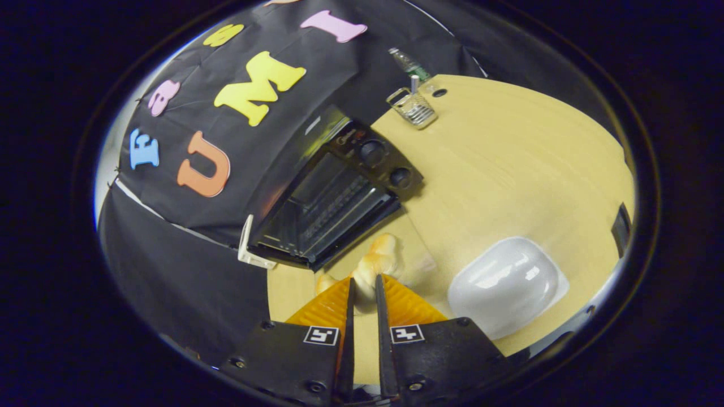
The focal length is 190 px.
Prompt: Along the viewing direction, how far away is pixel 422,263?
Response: 26.8 cm

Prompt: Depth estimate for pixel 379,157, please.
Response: 27.9 cm

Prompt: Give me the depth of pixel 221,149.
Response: 60.6 cm

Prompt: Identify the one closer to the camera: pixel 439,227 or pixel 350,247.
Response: pixel 439,227

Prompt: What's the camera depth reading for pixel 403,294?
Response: 10.6 cm

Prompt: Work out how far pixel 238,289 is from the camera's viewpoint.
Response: 71.7 cm

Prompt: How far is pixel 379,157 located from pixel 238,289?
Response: 102.4 cm

